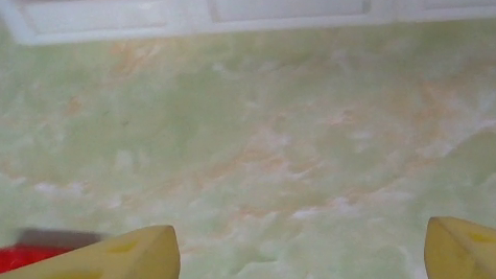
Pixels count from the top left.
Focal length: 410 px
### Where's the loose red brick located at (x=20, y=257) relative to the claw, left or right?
Should be left.

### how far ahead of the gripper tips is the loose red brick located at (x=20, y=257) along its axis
4.2 in from the fingertips.

